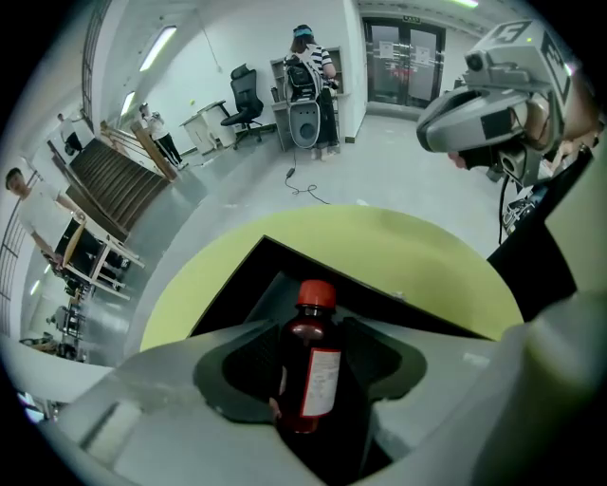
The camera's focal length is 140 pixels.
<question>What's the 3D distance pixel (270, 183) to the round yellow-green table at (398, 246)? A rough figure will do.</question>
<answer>Roughly 1.6 m.</answer>
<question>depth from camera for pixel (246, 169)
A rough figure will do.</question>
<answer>I'd say 1.4 m.</answer>
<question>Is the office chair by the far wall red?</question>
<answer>no, it's black</answer>
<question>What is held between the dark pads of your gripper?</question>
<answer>a dark bottle with a red cap</answer>
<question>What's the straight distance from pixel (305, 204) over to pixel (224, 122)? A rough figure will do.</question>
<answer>Best guess: 1.6 m.</answer>
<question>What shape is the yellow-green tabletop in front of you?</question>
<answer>round</answer>
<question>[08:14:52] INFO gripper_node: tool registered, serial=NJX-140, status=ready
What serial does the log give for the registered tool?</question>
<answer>NJX-140</answer>
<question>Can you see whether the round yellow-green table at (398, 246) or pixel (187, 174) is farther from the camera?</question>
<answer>That would be pixel (187, 174).</answer>
